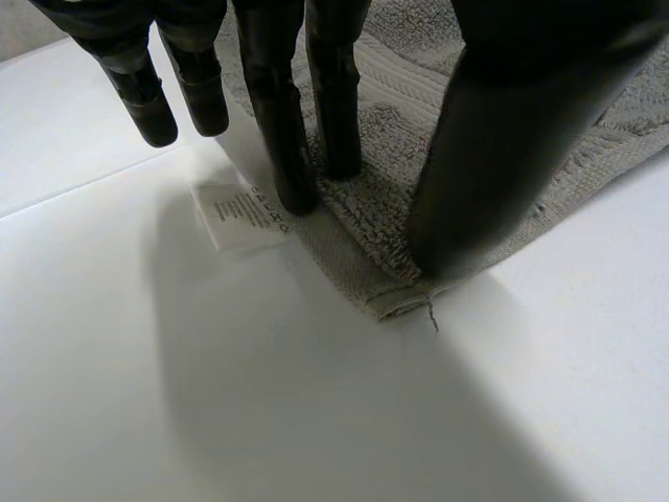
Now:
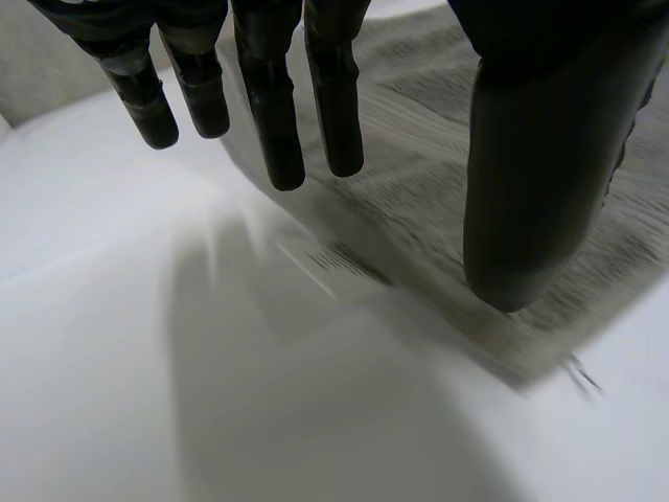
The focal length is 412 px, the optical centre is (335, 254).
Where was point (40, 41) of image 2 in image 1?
out of view
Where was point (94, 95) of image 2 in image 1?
[53, 42]
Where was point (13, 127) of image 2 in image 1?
out of view
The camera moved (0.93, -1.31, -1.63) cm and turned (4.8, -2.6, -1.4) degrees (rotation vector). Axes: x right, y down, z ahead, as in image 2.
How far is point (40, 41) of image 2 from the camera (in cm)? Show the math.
Same point in image 1: out of view, so can't triangulate
Depth by eye ≈ 60.2 cm
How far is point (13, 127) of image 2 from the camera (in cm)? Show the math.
Same point in image 1: out of view, so can't triangulate
Depth by eye ≈ 64.0 cm
